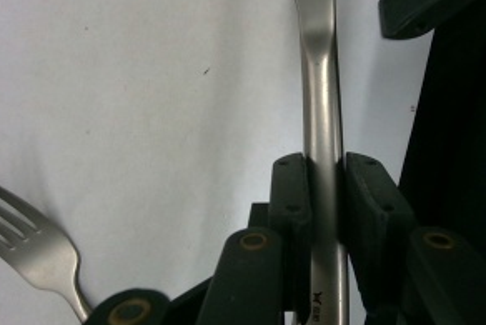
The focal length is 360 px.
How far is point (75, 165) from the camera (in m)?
0.153
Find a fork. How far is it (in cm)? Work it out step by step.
Location: (20, 240)
Edges: (3, 259), (39, 211)
Span in the image = √((39 − 3)² + (259 − 211)²) = 60 px
True span ≈ 2.3 cm
Depth = focal length × true span / span in the image = 360 × 2.3 / 60 = 13.8 cm
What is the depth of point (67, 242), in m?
0.152
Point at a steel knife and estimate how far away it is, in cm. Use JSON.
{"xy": [323, 100], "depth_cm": 9.1}
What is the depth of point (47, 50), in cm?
15.2
